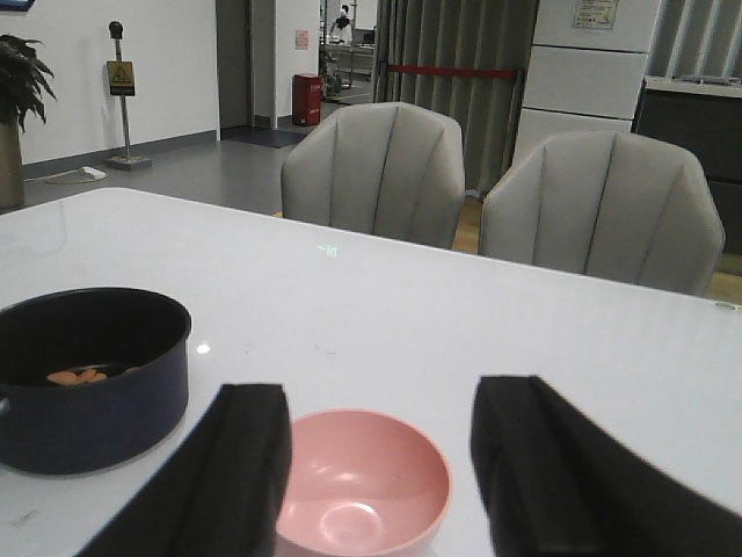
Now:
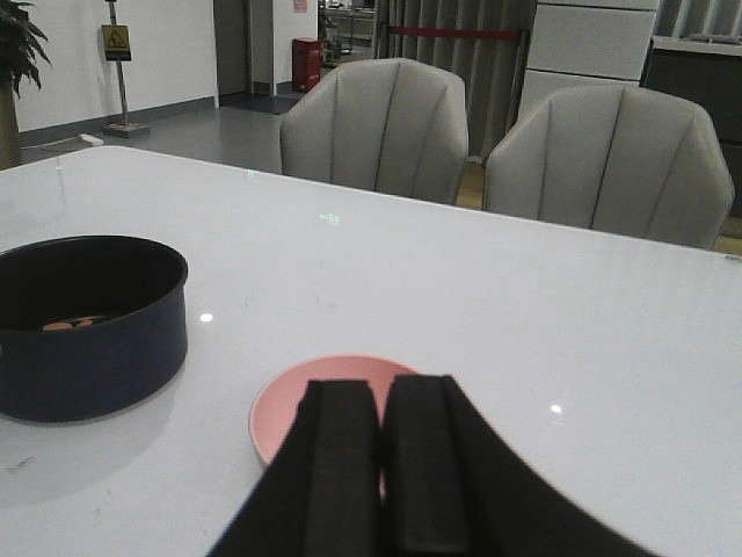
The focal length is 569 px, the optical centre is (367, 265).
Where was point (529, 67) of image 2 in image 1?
[524, 106]
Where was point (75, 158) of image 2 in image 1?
[77, 199]
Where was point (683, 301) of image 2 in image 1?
[675, 350]
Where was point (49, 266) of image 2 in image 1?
[54, 318]
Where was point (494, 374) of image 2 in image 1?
hidden
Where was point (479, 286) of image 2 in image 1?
[475, 334]
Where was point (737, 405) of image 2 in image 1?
[728, 460]
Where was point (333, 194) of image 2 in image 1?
[332, 237]
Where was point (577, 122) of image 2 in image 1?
[571, 166]
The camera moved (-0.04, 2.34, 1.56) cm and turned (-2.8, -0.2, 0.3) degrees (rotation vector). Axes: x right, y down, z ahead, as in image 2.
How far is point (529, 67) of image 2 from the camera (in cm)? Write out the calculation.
In image 1: (524, 106)
Lens distortion: small
With the camera's turn undone = (524, 106) rotated by (2.8, 0.2, -0.3) degrees = (528, 75)
Parallax in y = 75 − 67 = 8 px, too small to triangulate
Depth ≈ 267.9 cm
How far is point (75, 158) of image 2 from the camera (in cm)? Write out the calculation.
In image 1: (77, 199)
Lens distortion: small
With the camera's turn undone = (77, 199) rotated by (2.8, 0.2, -0.3) degrees = (77, 172)
Parallax in y = 172 − 158 = 14 px
Pixels from centre = 172 − 265 = -93 px
Depth = (focal length × move down − pixels from centre × move ahead) ÷ parallax = (569 × 2.34 − (-93) × 1.56) ÷ 14 = (1331.46 − (-145.08)) ÷ 14 = 1476.54 ÷ 14 = 105.5 cm
